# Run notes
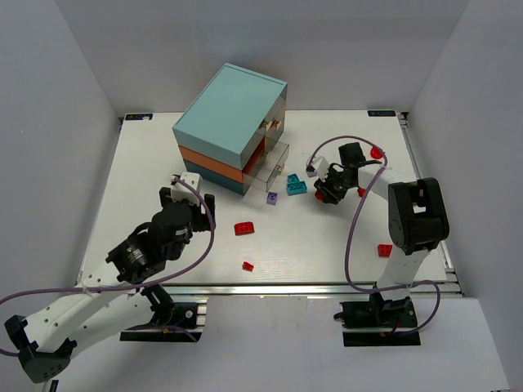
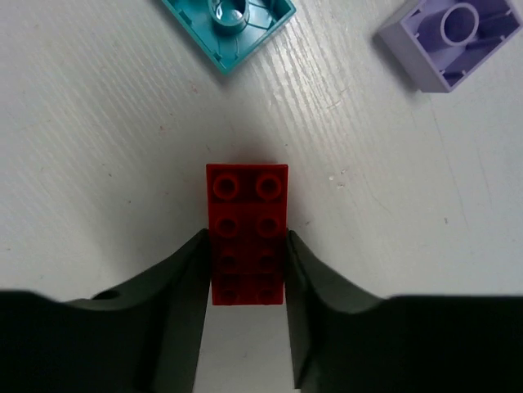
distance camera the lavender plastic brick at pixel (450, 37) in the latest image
11.5 cm.

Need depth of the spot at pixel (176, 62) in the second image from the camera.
12.6 cm.

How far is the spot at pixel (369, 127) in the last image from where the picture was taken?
13.9 cm.

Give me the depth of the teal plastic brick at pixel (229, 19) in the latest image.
11.1 cm.

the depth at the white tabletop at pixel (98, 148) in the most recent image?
13.5 cm.

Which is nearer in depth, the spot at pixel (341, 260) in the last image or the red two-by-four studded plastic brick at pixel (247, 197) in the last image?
The red two-by-four studded plastic brick at pixel (247, 197) in the last image.

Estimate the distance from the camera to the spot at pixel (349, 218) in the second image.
15.2 cm.

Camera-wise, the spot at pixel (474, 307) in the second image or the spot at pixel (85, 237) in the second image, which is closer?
The spot at pixel (474, 307) in the second image.

